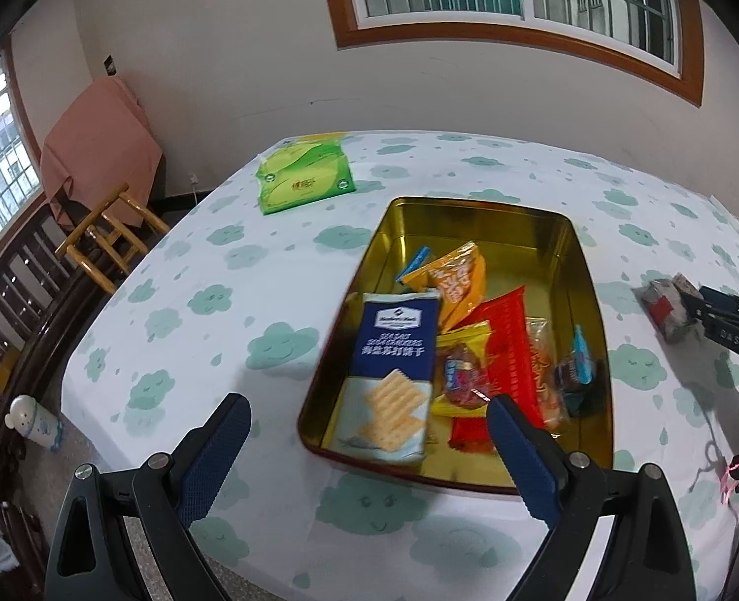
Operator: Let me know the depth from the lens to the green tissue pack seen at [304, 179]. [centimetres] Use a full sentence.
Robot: From where the picture was taken, the green tissue pack seen at [304, 179] is about 37.5 cm away.
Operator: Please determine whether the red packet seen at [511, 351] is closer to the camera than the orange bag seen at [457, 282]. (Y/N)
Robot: Y
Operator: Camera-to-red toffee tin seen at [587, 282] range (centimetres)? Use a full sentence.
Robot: The red toffee tin seen at [587, 282] has a depth from the camera of 18.2 cm.
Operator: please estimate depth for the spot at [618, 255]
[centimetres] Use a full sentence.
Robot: Seen from the camera, the spot at [618, 255] lies at a depth of 25.7 cm.
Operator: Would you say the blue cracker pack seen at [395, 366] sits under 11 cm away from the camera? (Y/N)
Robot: N
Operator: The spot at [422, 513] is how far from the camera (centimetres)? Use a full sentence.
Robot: The estimated depth of the spot at [422, 513] from the camera is 14.7 cm.
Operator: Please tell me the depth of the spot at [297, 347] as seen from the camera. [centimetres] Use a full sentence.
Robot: As far as I can tell, the spot at [297, 347] is 24.4 cm from the camera.
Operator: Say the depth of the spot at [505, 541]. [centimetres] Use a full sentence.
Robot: In this image, the depth of the spot at [505, 541] is roughly 12.4 cm.
